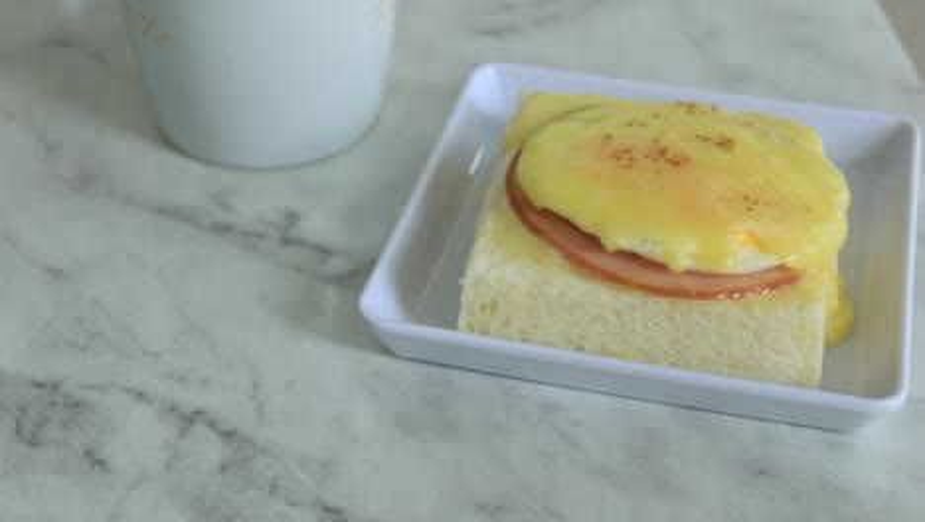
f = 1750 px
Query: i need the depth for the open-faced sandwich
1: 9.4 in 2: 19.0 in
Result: 2
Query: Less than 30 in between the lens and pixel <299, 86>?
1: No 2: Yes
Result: 2
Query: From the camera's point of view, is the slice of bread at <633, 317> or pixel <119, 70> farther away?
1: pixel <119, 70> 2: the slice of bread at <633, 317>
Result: 1
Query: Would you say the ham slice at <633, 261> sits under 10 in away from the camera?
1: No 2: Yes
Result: 1
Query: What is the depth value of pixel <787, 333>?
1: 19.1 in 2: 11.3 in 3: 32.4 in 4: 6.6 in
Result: 1
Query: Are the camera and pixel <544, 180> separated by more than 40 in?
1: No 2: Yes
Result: 1
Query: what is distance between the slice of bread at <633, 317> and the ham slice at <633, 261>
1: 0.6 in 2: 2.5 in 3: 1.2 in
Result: 1
